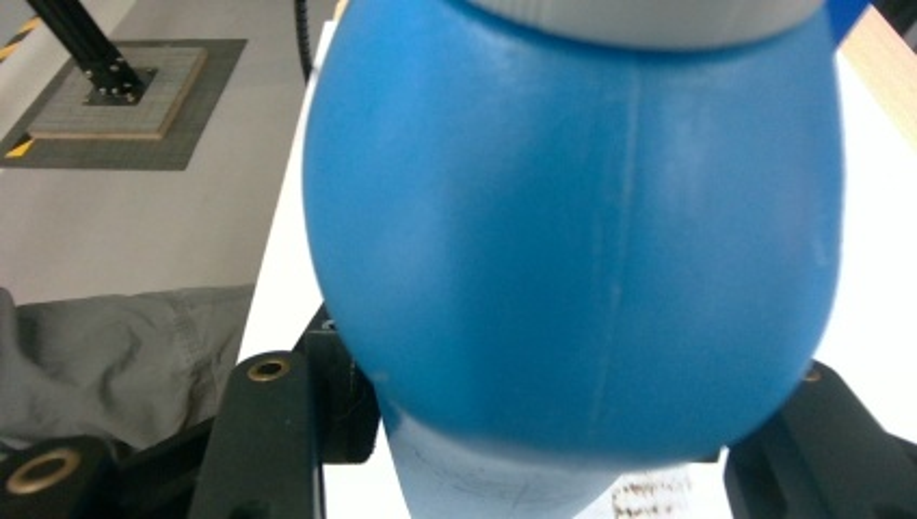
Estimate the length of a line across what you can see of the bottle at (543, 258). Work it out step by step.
Real size: about 6.2 cm
Opposite edges: (314, 258), (838, 258)
Size in pixels = 838 - 314 = 524 px
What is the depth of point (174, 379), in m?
0.402
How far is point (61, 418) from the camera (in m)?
0.368
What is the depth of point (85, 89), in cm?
147.4
